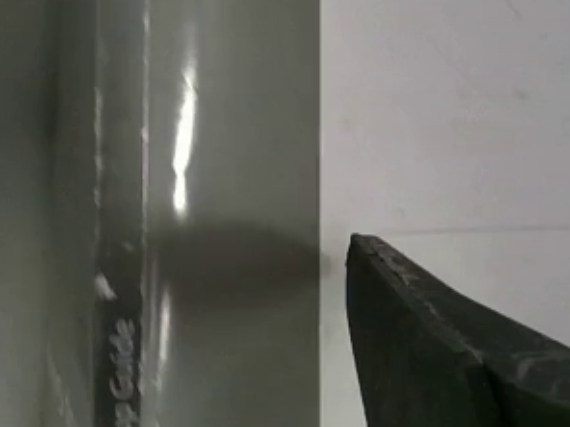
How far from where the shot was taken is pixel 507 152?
0.506ft

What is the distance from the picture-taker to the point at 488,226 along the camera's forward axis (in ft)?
0.51

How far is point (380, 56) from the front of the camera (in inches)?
5.86

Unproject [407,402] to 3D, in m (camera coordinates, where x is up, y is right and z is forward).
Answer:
(-0.026, 0.017, 0.110)

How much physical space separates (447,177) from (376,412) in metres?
0.05

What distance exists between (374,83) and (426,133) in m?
0.01

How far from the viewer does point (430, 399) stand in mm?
100

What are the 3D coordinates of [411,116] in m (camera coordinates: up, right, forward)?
(0.019, 0.024, 0.152)

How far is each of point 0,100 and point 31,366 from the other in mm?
106

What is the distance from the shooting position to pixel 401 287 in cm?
11.5

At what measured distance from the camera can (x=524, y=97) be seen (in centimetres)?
15.3

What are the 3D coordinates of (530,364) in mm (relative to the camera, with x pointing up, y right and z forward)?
(-16, 26, 87)

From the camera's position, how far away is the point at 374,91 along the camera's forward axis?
0.492ft

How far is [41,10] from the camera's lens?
8.07 inches

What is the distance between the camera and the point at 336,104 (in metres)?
0.15

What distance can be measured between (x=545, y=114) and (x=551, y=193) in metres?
0.02
